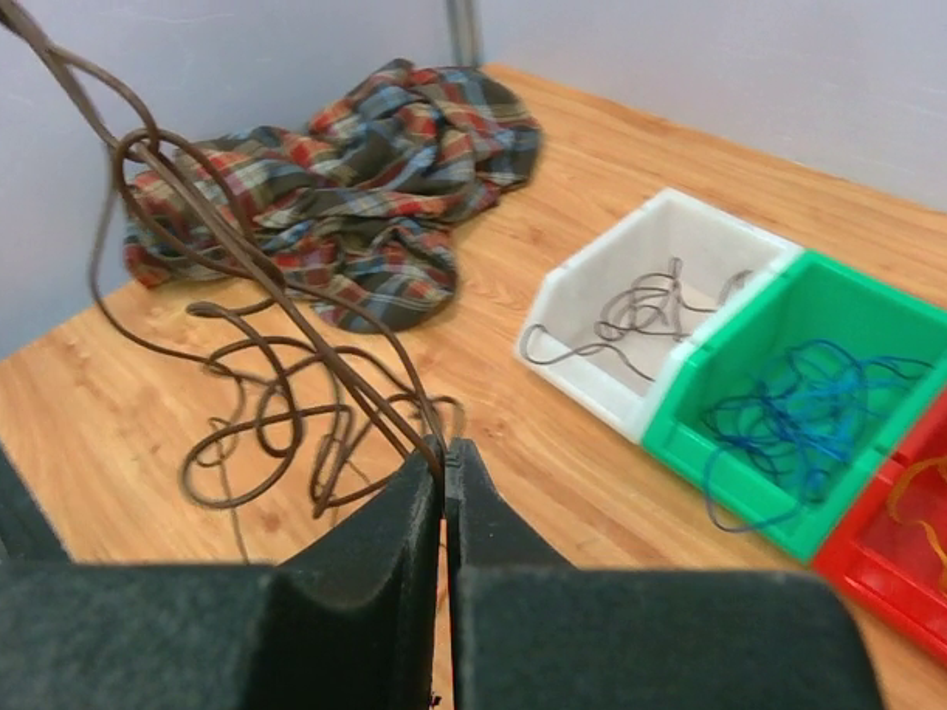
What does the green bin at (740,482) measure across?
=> 13.1 centimetres.
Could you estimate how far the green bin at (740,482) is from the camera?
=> 39.8 centimetres.
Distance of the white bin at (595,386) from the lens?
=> 46.1 centimetres.
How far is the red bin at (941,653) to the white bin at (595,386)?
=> 23.9 centimetres.
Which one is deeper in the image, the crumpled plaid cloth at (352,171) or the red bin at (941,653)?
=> The crumpled plaid cloth.
